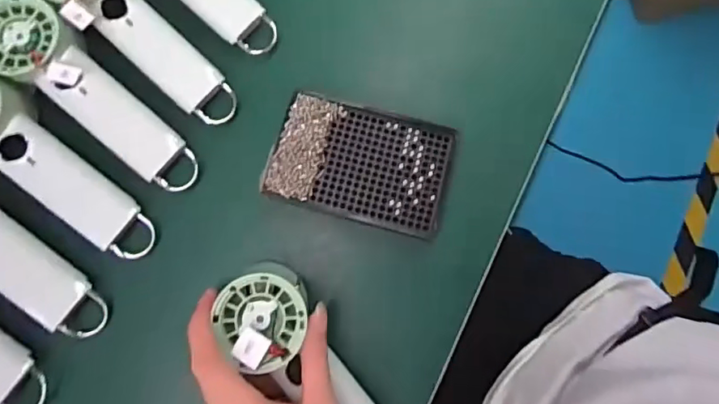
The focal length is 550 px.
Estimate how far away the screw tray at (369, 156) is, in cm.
44.4
